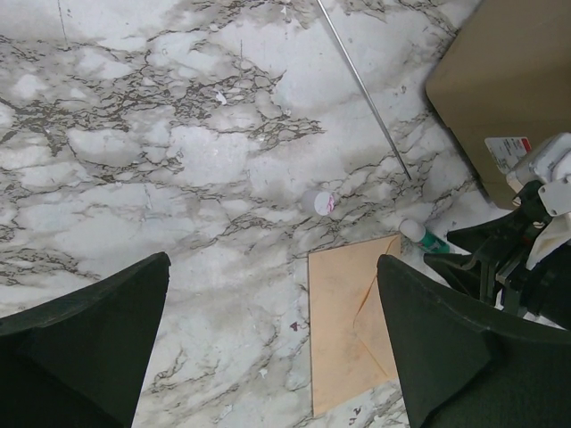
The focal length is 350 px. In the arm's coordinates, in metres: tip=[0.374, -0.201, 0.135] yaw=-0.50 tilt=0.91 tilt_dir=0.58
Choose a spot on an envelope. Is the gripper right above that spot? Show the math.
Envelope: pixel (351, 351)
Spot straight below the gripper: (193, 230)
Error right in the picture: about 0.152 m
Error up in the picture: about -0.132 m
Picture right, in the arm's axes = (cos(yaw), sin(yaw)) = (cos(-0.50), sin(-0.50)) = (0.878, -0.479)
Picture up, in the arm's axes = (-sin(yaw), cos(yaw)) = (0.479, 0.878)
Move = error right * picture right + error up * picture up = 0.152 * (0.878, -0.479) + (-0.132) * (0.479, 0.878) = (0.070, -0.189) m
Goal = tip + move = (0.374, -0.201) + (0.070, -0.189) = (0.444, -0.390) m
Distance to move = sqrt(0.070^2 + (-0.189)^2) = 0.202 m
Lined up (within 0.02 m)? 0.202 >= 0.02, so no
